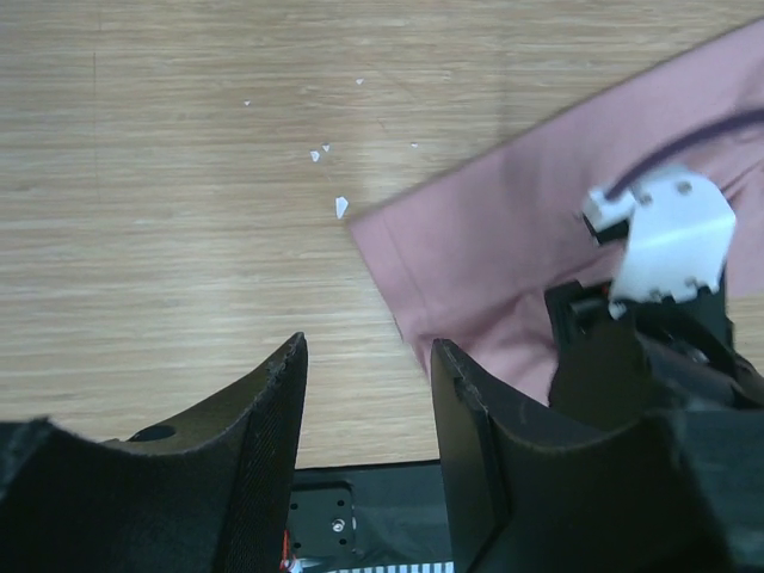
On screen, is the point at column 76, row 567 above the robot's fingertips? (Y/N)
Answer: N
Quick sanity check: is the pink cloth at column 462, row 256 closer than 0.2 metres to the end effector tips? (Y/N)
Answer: N
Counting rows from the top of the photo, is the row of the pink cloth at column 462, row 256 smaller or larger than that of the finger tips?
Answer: smaller
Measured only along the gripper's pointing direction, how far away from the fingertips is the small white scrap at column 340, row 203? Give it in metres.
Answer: 0.197
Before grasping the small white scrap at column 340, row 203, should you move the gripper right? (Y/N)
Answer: N
